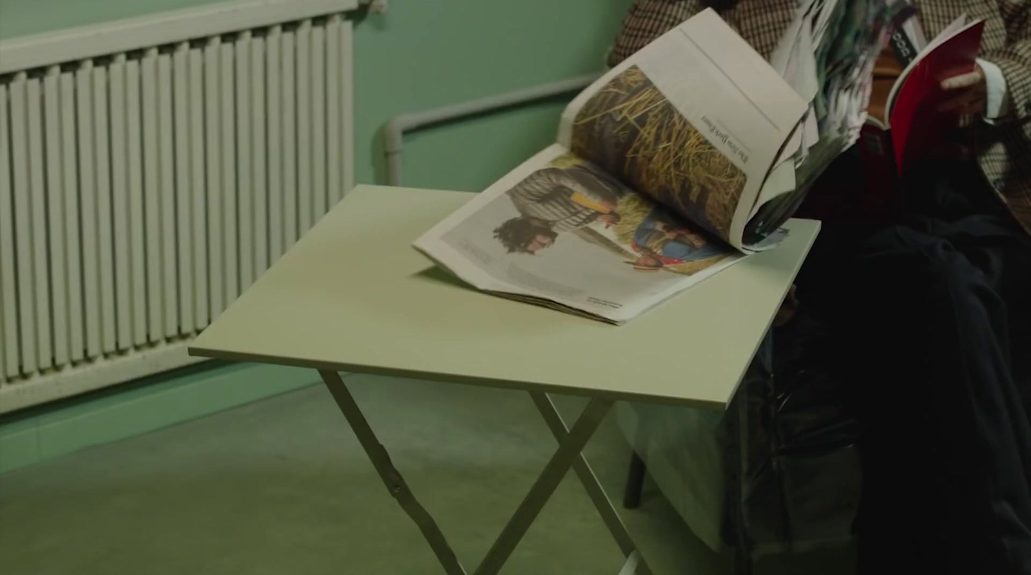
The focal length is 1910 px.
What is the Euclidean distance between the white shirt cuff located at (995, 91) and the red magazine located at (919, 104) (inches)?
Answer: The distance is about 9.9 in.
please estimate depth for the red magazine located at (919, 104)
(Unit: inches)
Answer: Roughly 100.0 in from the viewpoint.
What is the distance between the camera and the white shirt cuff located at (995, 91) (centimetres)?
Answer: Depth: 273.6 cm.
